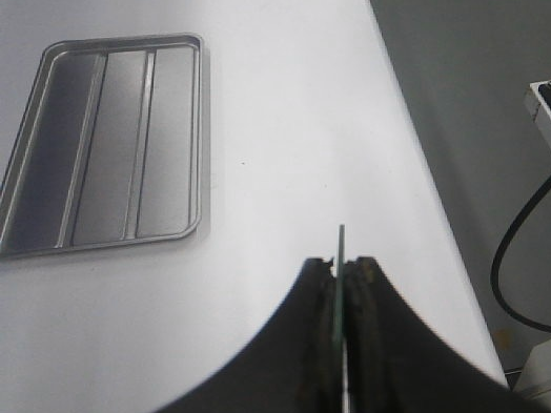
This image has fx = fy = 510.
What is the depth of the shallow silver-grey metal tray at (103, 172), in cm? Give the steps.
Physical size: about 14.4 cm
Opposite edges: (15, 145), (201, 145)
Size in pixels = 201 - 15 = 186 px
Depth = focal length * physical size / size in pixels = 510 * 14.4 / 186 = 39.5 cm
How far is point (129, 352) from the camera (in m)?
0.32
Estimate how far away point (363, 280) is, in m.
0.10
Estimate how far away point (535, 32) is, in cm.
169.3
